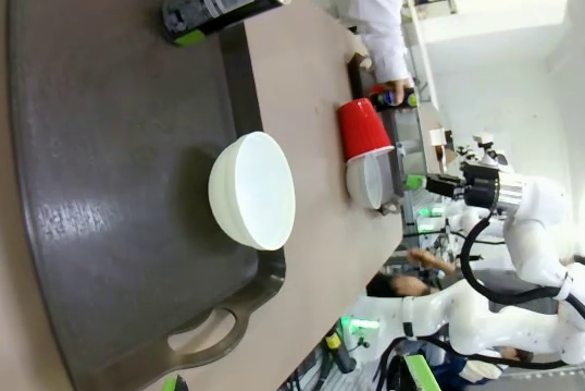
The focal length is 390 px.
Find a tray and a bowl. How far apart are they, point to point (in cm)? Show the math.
Tray: at (124, 114), depth ≈ 28.7 cm
Bowl: at (250, 182), depth ≈ 34.7 cm
Gap across the image ≈ 10.8 cm
Depth gap = 34.7 - 28.7 = 6.0 cm
Straight-line distance = sqrt(gap across the image^2 + depth gap^2) = sqrt(10.8^2 + 6.0^2) = 12.4 cm
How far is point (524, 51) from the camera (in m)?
3.632
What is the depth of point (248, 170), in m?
0.346
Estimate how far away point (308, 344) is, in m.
0.544
